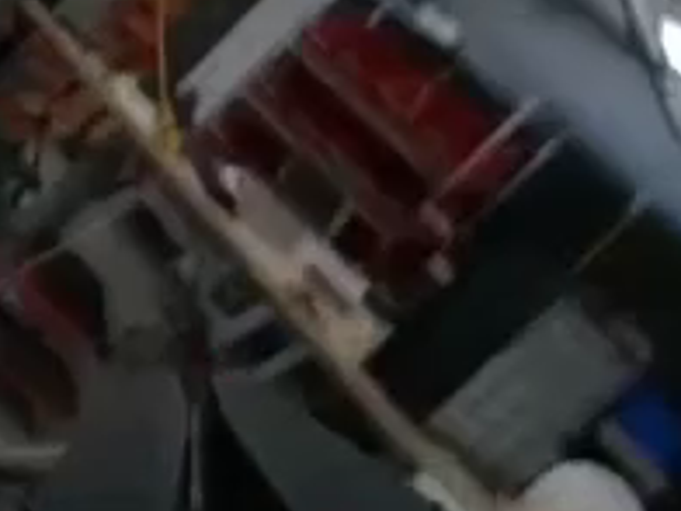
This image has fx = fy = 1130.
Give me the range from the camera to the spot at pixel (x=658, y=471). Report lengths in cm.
395.4
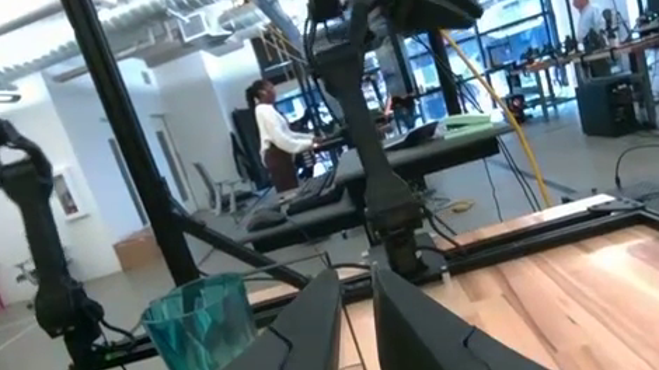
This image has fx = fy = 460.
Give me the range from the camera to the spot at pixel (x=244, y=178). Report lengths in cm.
545.4
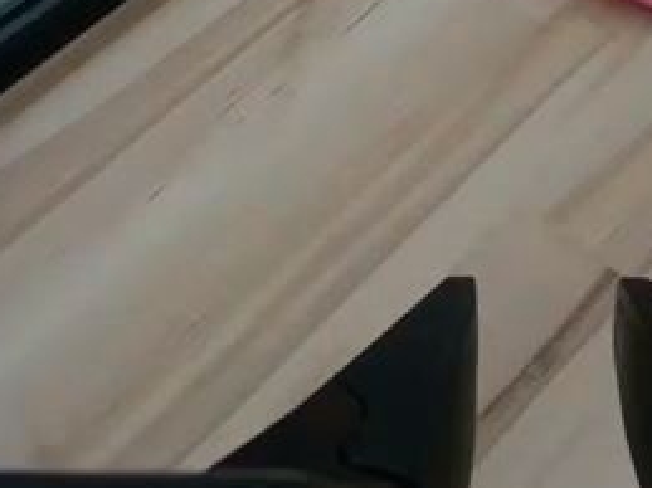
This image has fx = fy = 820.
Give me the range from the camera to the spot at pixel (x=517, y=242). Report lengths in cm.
27.0
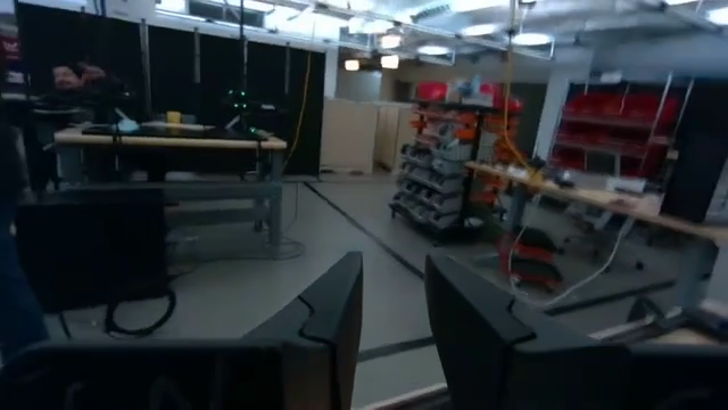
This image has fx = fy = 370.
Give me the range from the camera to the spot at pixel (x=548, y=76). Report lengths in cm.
468.8
